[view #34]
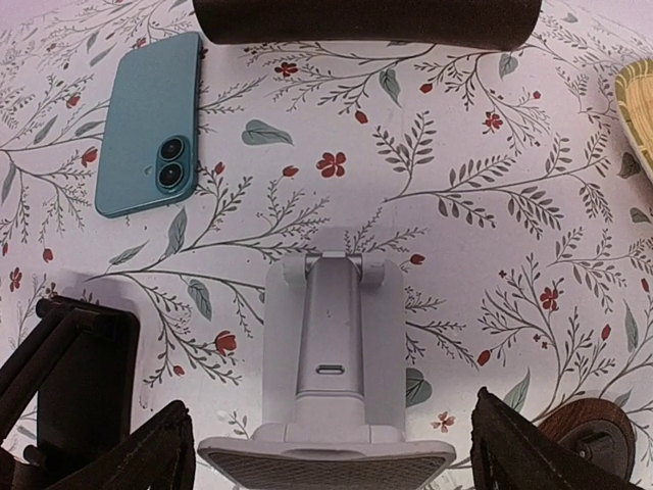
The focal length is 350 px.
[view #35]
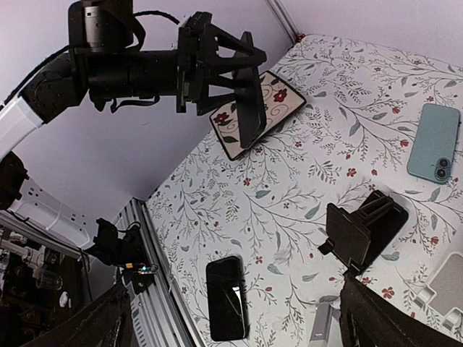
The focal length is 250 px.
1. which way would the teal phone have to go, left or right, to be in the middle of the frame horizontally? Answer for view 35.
left
